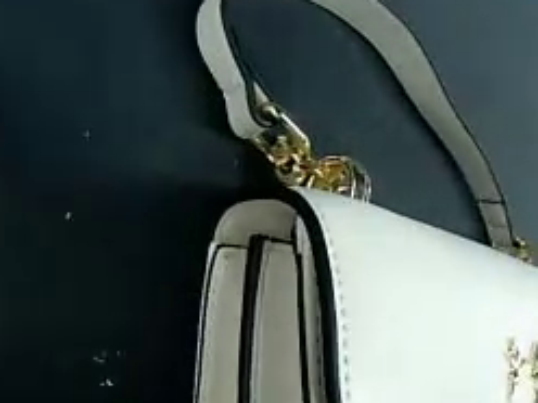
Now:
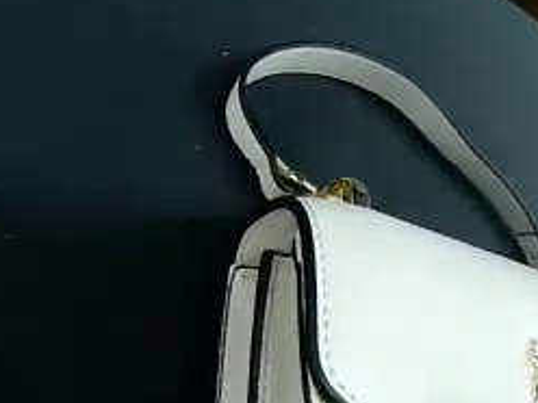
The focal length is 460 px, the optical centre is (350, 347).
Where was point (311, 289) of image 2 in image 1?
moved
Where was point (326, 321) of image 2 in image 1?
moved
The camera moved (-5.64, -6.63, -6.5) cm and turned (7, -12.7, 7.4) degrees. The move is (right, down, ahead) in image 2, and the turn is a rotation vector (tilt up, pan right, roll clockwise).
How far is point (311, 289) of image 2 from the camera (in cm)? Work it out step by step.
In image 1: it moved, so can't triangulate
Depth by eye ≈ 10.1 cm
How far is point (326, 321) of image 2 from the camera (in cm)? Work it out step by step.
In image 1: it moved, so can't triangulate
Depth by eye ≈ 10.0 cm
